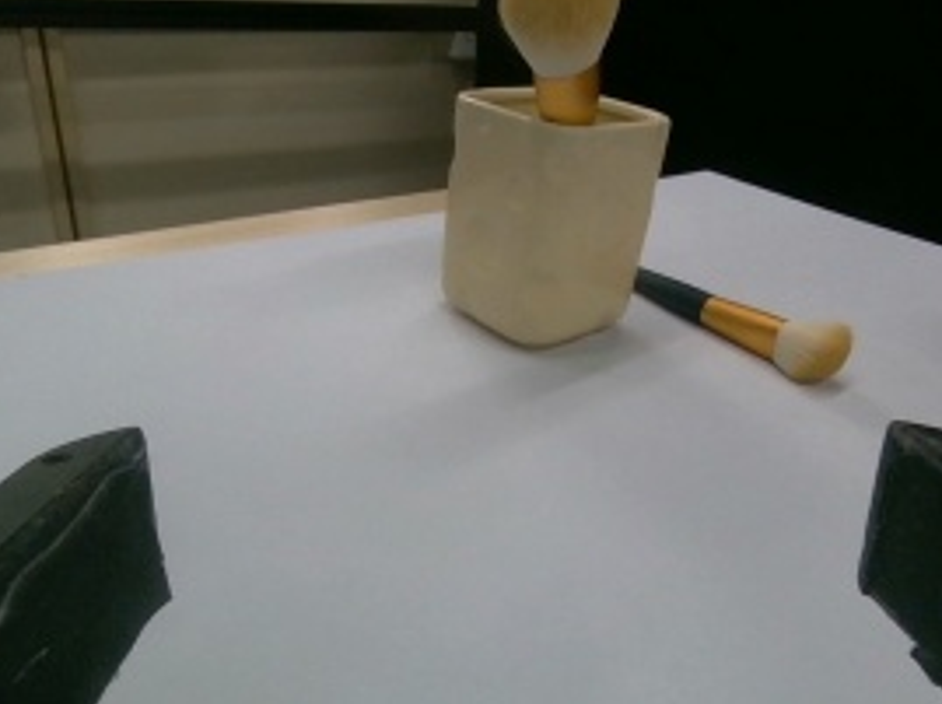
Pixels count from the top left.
### width of the cream square cup at (551, 211)?
roughly 97 millimetres

